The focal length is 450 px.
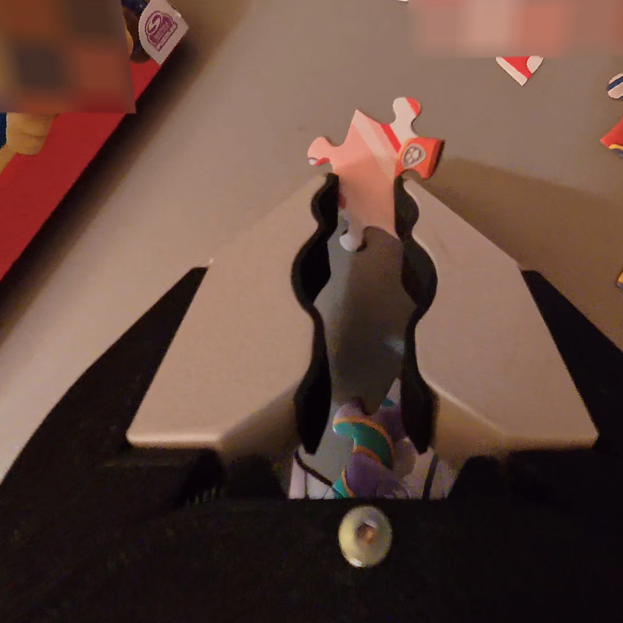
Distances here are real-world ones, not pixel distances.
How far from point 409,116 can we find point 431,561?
5.33 inches

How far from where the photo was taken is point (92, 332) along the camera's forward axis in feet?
0.531

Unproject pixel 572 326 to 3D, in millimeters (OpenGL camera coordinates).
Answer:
(48, -2, -78)

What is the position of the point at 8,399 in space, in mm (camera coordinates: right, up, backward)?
(-93, -24, -165)

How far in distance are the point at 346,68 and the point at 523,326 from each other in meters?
0.117

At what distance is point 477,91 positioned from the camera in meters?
0.143

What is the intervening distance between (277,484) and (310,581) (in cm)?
1.3

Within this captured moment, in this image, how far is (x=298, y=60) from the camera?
0.496 feet

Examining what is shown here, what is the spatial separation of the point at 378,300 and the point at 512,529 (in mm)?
100

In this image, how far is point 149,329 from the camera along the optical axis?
8.8 cm

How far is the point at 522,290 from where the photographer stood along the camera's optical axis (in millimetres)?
86

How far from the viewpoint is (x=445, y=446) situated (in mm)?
75

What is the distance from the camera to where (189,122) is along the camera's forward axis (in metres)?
0.157

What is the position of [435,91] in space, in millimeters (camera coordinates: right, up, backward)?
(45, 79, -145)

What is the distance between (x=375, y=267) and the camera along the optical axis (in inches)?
5.90

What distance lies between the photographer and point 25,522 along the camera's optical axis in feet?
0.216
